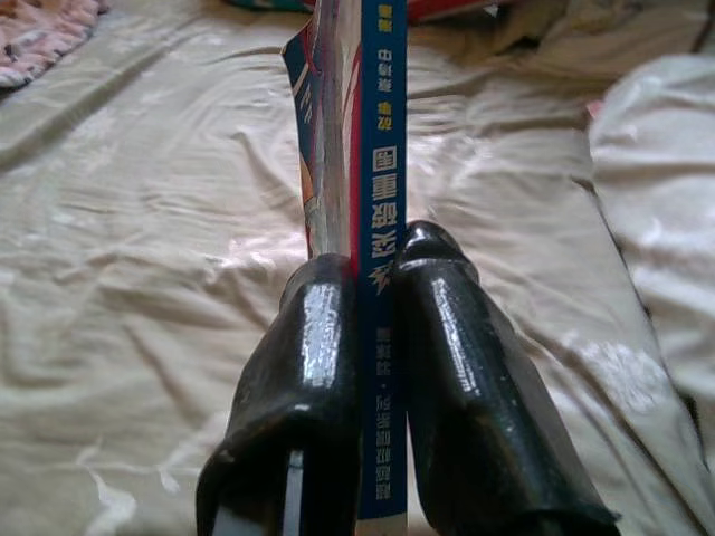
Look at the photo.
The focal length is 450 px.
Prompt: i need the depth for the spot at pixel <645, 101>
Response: 48.7 cm

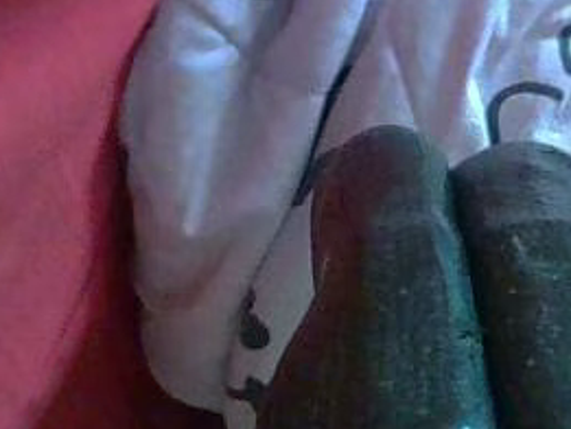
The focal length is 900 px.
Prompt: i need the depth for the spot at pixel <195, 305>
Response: 36.3 cm

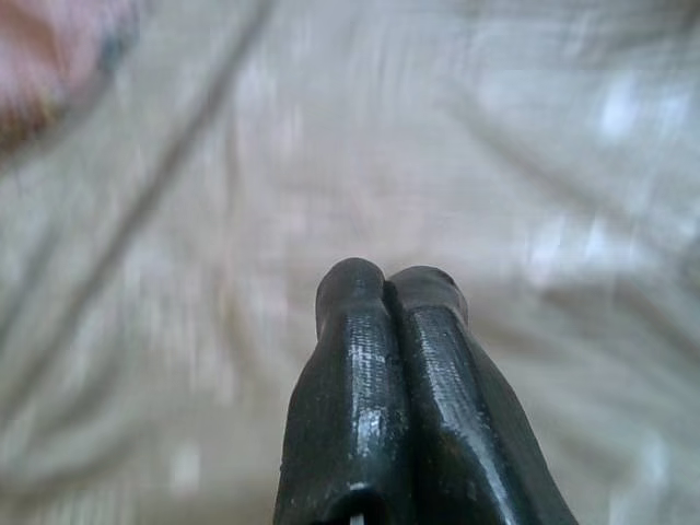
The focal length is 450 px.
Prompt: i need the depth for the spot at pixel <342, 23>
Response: 62.2 cm

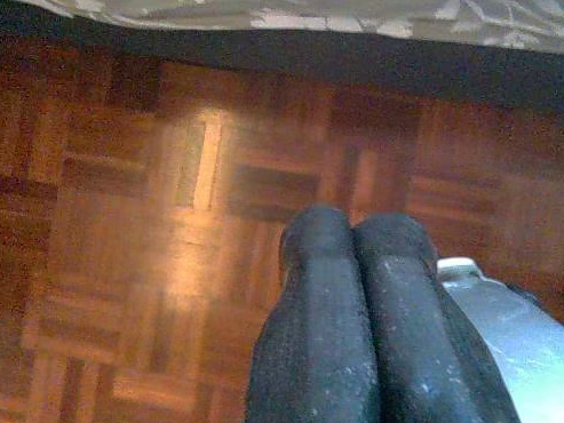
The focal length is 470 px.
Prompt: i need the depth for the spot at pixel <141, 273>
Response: 70.4 cm

